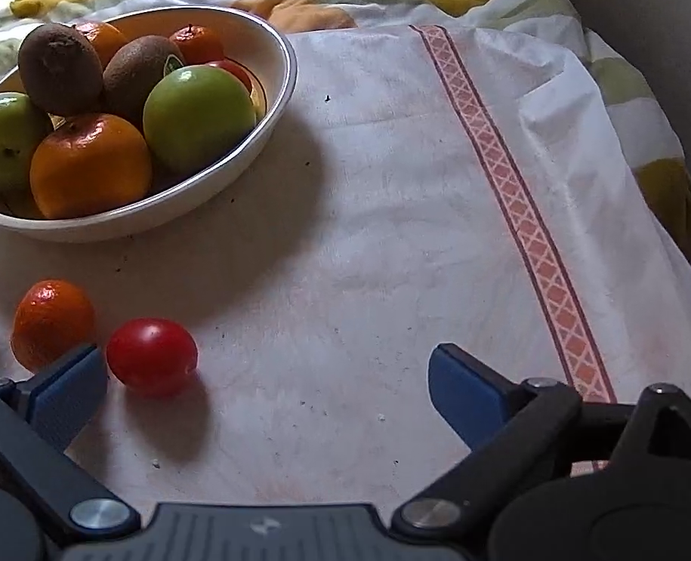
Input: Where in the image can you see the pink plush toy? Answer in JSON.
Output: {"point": null}
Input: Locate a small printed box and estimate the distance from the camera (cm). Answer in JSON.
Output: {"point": null, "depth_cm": null}
Input: Where in the image do you see any tablecloth, and how far from the camera (in cm)? Answer in JSON.
Output: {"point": [407, 207], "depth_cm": 25.3}
Input: farther from camera: point (349, 196) or the small mandarin at (53, 322)? Answer in JSON.
Output: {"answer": "point (349, 196)"}
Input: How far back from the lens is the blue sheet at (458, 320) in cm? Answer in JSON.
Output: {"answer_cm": null}
Input: how far away is point (358, 245) from the red tomato at (152, 358)
[cm] Answer in JSON.
Output: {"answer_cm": 10.0}
